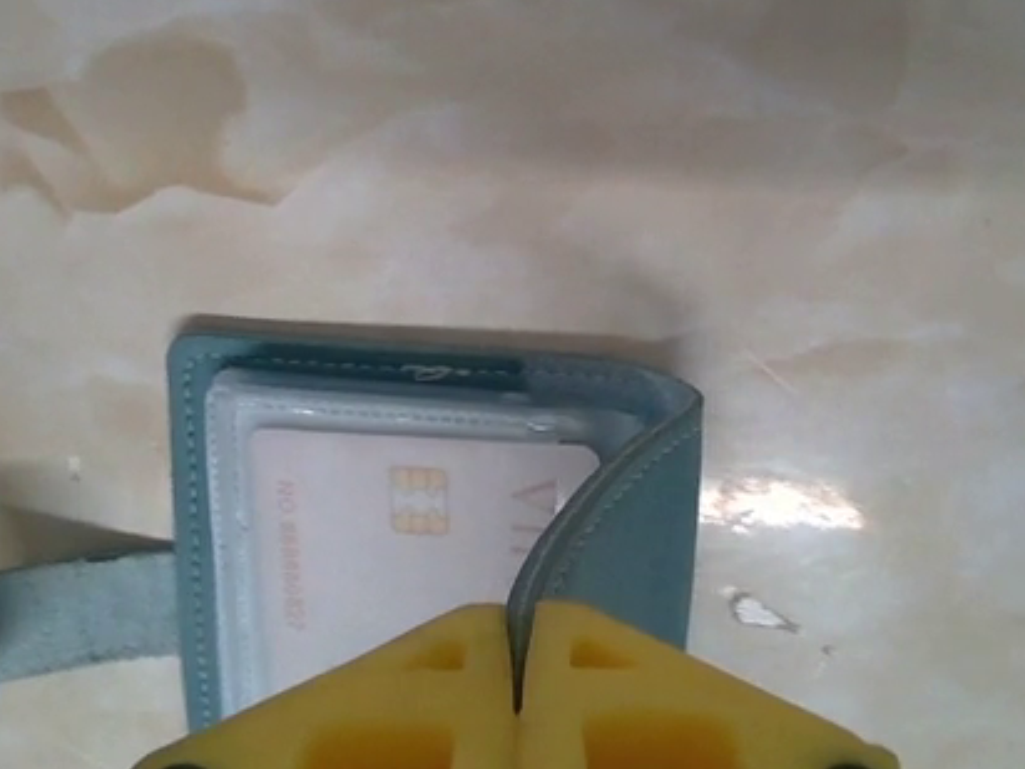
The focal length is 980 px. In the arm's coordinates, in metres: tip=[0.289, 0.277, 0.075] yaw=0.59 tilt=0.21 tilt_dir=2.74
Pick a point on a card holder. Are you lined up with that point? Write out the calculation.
Card holder: pixel (620, 481)
Where the gripper would land: (562, 418)
Gap right in the picture ~ 0.009 m
Gap up in the picture ~ -0.003 m
Picture right, in the arm's axes = (cos(yaw), sin(yaw)) = (cos(0.59), sin(0.59)) = (0.831, 0.556)
Picture up, in the arm's axes = (-sin(yaw), cos(yaw)) = (-0.556, 0.831)
Move = gap right * picture right + gap up * picture up = 0.009 * (0.831, 0.556) + (-0.003) * (-0.556, 0.831) = (0.009, 0.003) m
Goal = tip + move = (0.289, 0.277) + (0.009, 0.003) = (0.298, 0.280) m
Distance to move = sqrt(0.009**2 + 0.003**2) = 0.009 m
Lined up (within 0.02 m)? 0.009 < 0.02, so yes
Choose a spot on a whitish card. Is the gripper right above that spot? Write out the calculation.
Whitish card: pixel (391, 513)
Where the gripper would land: (562, 418)
Gap right in the picture ~ -0.026 m
Gap up in the picture ~ -0.015 m
Picture right, in the arm's axes = (cos(yaw), sin(yaw)) = (cos(0.59), sin(0.59)) = (0.831, 0.556)
Picture up, in the arm's axes = (-sin(yaw), cos(yaw)) = (-0.556, 0.831)
Move = gap right * picture right + gap up * picture up = -0.026 * (0.831, 0.556) + (-0.015) * (-0.556, 0.831) = (-0.013, -0.027) m
Goal = tip + move = (0.289, 0.277) + (-0.013, -0.027) = (0.276, 0.250) m
Distance to move = sqrt((-0.013)**2 + (-0.027)**2) = 0.030 m
Lined up (within 0.02 m)? 0.030 >= 0.02, so no
